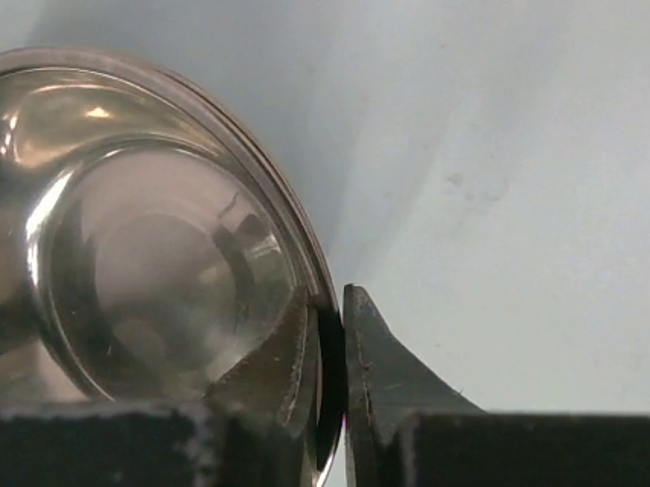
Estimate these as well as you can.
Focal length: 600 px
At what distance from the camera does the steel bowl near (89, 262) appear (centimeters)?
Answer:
It's about 18.9 centimeters away.
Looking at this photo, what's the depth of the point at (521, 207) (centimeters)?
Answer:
18.3 centimeters from the camera.
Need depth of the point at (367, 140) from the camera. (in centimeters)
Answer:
It's 18.7 centimeters away.
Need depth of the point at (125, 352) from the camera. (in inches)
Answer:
That's 7.6 inches.
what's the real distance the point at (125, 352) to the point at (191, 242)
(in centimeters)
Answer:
About 4.4 centimeters apart.
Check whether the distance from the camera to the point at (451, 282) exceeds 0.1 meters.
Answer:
Yes
